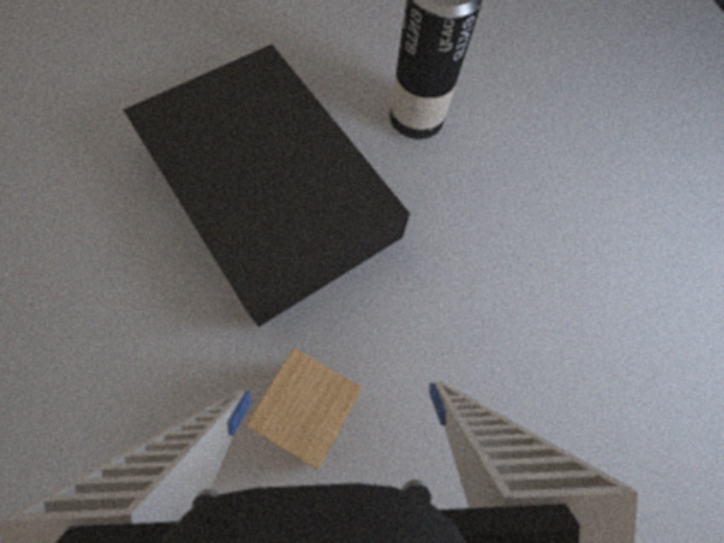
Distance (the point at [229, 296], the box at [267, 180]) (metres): 0.097
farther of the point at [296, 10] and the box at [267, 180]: point at [296, 10]
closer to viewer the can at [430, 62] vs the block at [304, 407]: block
